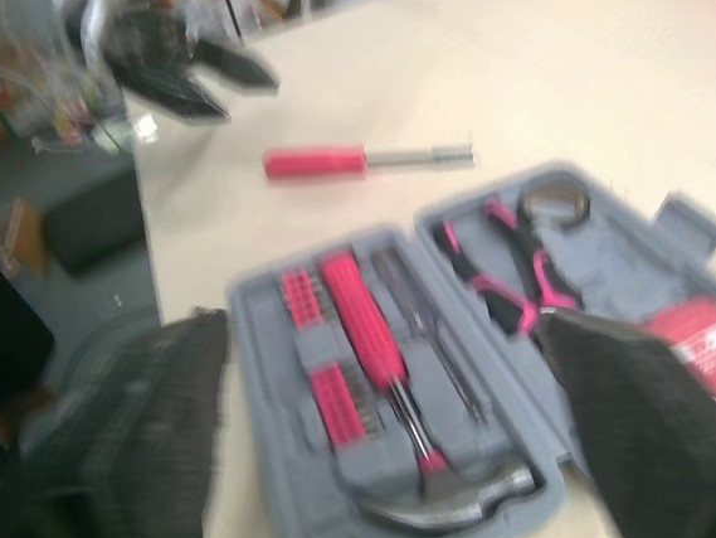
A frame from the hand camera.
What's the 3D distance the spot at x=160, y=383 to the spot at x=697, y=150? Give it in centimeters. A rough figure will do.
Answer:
Approximately 40 centimeters
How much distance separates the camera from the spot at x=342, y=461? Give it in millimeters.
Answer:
Approximately 219 millimeters
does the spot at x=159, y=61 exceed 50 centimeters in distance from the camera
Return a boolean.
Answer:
False
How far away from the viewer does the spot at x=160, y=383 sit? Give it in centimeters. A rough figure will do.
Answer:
Approximately 7 centimeters
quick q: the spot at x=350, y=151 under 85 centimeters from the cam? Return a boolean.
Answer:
True
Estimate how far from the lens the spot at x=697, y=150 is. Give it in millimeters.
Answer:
Approximately 347 millimeters
